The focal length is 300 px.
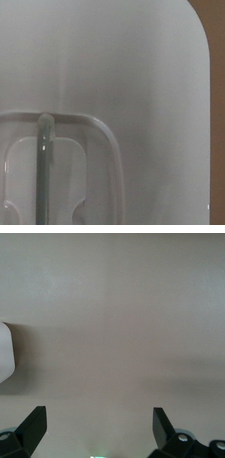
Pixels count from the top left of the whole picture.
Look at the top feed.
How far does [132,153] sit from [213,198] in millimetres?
250

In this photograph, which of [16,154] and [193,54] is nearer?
[16,154]

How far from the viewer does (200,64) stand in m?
0.21

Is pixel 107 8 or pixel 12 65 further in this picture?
pixel 107 8

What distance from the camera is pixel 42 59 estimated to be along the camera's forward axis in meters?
0.19

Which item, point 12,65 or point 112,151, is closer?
point 12,65

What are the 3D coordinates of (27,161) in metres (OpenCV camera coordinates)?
(-0.053, 0.030, 0.183)

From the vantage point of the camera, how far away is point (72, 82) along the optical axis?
0.655 ft

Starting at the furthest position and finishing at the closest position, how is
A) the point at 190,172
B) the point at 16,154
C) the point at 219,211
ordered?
the point at 219,211 > the point at 190,172 > the point at 16,154

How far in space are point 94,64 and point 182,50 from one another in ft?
0.19

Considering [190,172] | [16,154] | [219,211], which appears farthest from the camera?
[219,211]

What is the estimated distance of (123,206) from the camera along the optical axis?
0.664ft

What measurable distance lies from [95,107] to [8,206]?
0.09 meters

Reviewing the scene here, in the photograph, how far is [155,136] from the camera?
207 mm

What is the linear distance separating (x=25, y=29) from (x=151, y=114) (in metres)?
0.10

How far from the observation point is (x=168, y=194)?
0.667 feet

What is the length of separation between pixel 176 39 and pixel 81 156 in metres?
0.10

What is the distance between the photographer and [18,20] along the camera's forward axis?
0.610 feet

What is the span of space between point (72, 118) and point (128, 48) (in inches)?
2.32

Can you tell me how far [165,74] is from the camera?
21.1cm

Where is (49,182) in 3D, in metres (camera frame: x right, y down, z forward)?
(-0.039, 0.044, 0.186)

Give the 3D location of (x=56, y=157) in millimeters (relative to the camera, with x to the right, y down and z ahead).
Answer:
(-36, 29, 191)

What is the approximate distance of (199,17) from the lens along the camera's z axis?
428 millimetres
